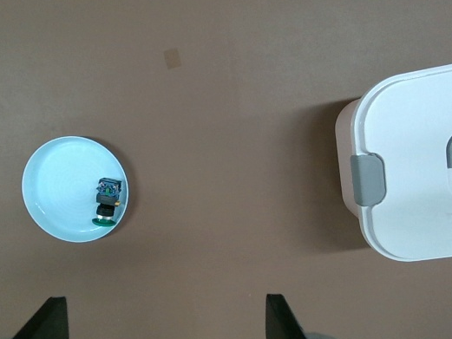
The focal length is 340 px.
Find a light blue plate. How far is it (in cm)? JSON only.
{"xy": [53, 184], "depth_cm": 58.7}
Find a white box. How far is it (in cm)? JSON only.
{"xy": [417, 172], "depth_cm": 40.4}
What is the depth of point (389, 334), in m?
0.602
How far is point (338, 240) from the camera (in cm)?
58.0
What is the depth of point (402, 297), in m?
0.590
